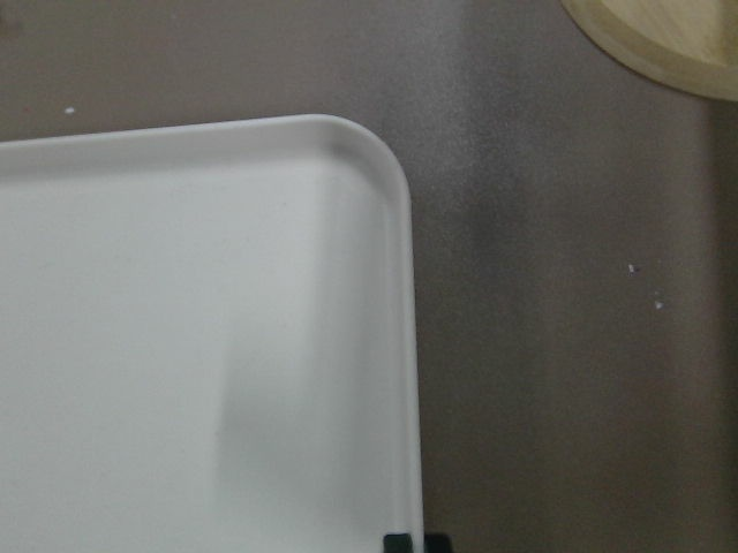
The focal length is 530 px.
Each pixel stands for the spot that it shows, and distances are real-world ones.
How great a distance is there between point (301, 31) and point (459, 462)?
0.593 feet

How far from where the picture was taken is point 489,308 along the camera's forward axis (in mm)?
187

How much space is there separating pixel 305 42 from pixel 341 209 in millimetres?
77

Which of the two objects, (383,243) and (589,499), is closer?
(589,499)

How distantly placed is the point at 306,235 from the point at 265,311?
0.032 metres

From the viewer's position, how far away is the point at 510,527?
0.169m

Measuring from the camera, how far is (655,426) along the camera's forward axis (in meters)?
0.172

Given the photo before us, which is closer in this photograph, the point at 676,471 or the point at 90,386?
the point at 676,471

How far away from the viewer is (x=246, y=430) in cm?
18.7

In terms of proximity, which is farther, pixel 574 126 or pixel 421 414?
pixel 574 126

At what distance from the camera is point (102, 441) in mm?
191

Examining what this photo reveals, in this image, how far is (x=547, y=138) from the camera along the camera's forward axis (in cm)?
20.1

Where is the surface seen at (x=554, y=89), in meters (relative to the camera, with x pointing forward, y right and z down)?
(0.206, 0.071, -0.072)

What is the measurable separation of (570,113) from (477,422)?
0.395 ft

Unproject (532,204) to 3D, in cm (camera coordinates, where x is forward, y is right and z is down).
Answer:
(19.5, 5.9, -2.6)

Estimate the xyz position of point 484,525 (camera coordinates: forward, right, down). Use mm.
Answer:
(170, 36, 80)

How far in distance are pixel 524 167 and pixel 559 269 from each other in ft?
0.134

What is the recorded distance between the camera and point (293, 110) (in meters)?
0.215

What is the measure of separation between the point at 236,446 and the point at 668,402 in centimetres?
14.5

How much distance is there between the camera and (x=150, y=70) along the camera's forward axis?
8.92 inches

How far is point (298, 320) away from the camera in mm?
193
